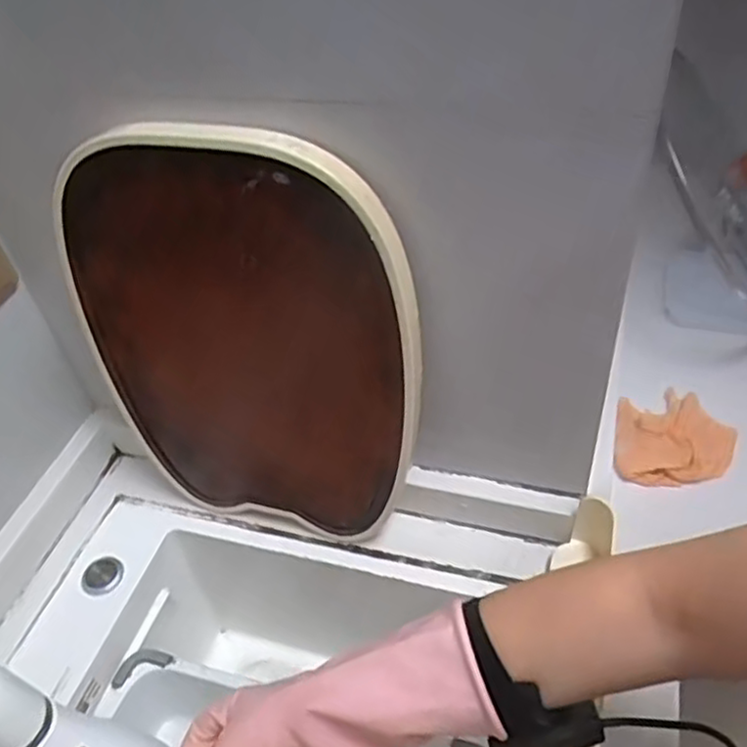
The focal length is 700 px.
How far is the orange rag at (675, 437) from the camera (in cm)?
70.8
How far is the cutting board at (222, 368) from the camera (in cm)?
56.1
